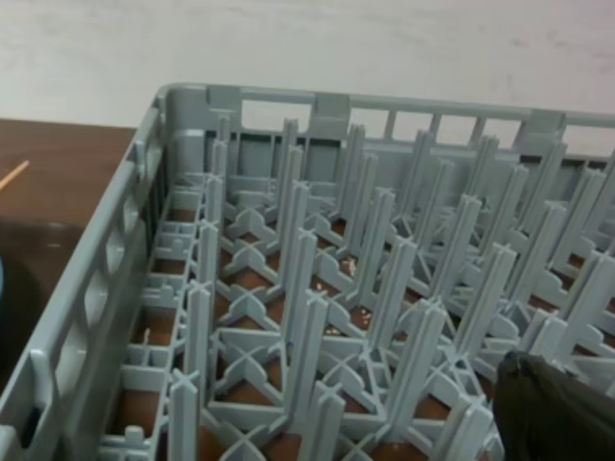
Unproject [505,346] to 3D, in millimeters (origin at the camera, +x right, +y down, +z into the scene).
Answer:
(120, 71, 349)

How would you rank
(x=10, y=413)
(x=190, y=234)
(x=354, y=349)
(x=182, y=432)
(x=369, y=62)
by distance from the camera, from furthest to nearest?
(x=369, y=62) → (x=190, y=234) → (x=354, y=349) → (x=182, y=432) → (x=10, y=413)

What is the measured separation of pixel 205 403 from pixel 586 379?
0.732 feet

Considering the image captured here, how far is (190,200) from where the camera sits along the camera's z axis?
1.454ft

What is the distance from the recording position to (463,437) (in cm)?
21.1

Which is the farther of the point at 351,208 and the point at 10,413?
the point at 351,208

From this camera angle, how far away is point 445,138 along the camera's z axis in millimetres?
517

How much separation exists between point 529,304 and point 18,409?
349 millimetres

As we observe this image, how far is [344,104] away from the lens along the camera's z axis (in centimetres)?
46.4

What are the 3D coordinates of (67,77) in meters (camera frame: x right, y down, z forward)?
(-0.268, -0.172, 0.550)

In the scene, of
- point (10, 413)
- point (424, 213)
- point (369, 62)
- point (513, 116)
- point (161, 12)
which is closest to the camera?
point (10, 413)

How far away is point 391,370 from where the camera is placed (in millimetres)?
316

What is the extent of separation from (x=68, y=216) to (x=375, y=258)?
10.02 inches

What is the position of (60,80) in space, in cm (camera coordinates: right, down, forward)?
(-27.6, -16.9, 55.0)

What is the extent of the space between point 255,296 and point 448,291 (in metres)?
0.136

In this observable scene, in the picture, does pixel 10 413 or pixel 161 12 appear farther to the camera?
pixel 161 12

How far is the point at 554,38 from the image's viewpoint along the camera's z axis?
58.3 cm

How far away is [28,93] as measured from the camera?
0.554 metres

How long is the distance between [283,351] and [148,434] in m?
0.088

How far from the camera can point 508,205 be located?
0.439 meters

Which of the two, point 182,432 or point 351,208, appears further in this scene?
point 351,208

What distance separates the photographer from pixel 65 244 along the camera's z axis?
37.5cm

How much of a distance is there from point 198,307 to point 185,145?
25.6 cm
